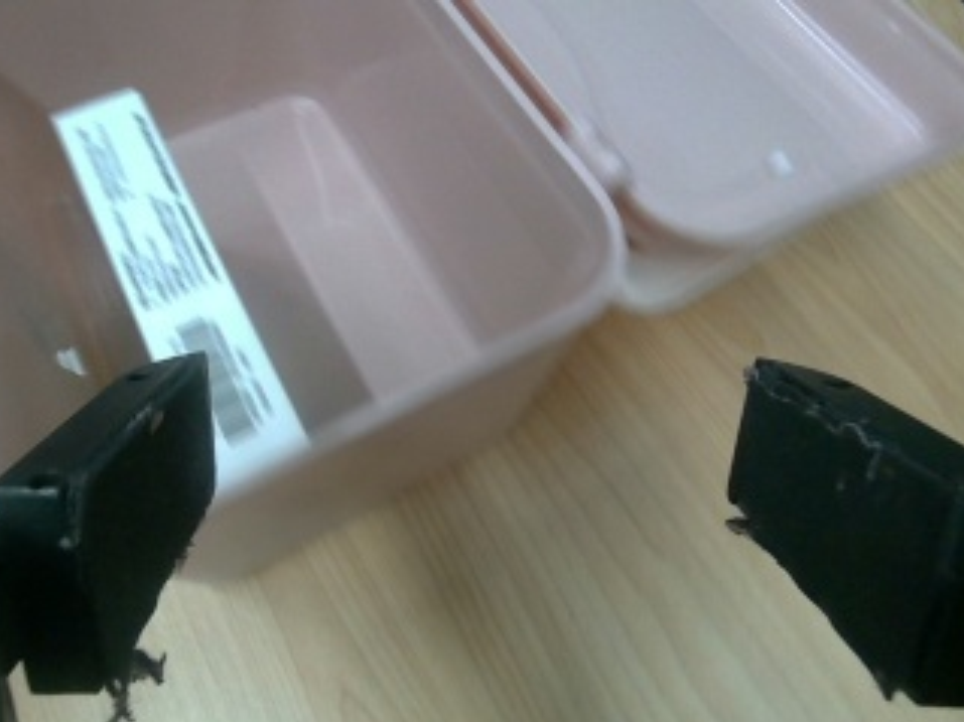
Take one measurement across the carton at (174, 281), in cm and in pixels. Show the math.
Actual size: about 2.8 cm
Opposite edges: (129, 304), (219, 260)
Size in pixels = sqrt((219 - 129)^2 + (304 - 260)^2) = 100 px
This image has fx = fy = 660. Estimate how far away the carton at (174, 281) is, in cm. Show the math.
Depth = focal length * actual size / size in pixels = 660 * 2.8 / 100 = 18.5 cm
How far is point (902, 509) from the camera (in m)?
0.067
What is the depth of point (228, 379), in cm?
17.5
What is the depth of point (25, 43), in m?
0.257
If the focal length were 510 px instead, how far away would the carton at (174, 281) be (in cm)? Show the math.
Depth = focal length * actual size / size in pixels = 510 * 2.8 / 100 = 14.3 cm
